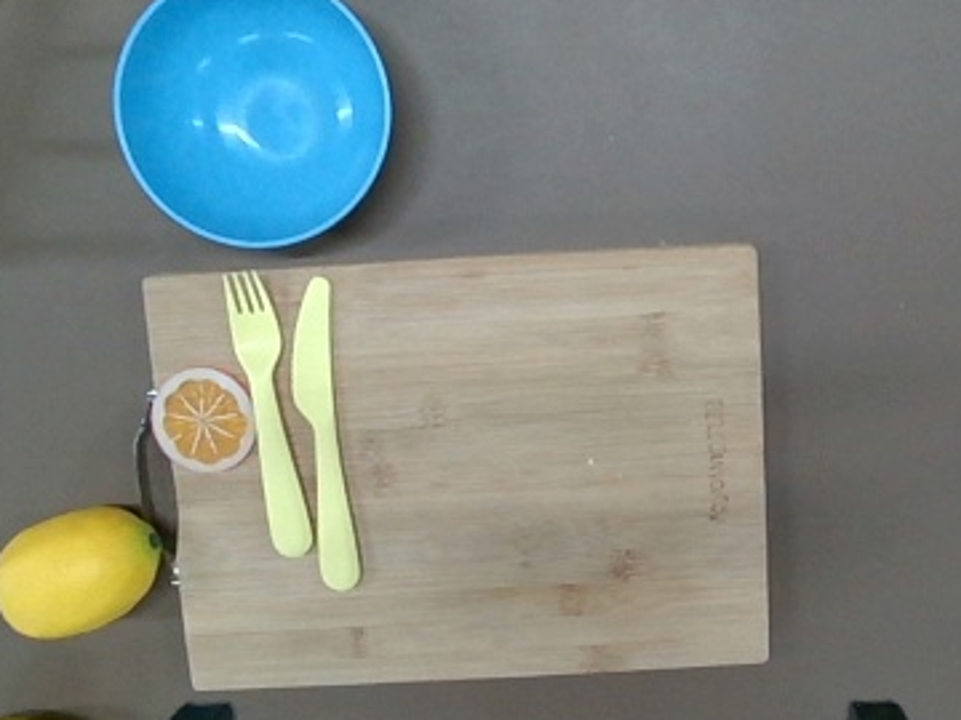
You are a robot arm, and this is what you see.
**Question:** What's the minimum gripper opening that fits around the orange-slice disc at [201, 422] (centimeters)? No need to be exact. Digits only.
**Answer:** 5

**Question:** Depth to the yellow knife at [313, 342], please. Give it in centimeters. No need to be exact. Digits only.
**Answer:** 55

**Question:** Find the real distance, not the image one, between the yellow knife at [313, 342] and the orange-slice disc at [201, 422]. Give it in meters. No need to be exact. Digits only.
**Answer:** 0.08

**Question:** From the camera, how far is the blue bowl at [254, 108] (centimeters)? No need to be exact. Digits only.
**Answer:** 54

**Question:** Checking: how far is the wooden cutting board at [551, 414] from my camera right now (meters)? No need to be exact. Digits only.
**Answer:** 0.56

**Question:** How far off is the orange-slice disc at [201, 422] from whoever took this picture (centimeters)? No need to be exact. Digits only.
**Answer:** 56

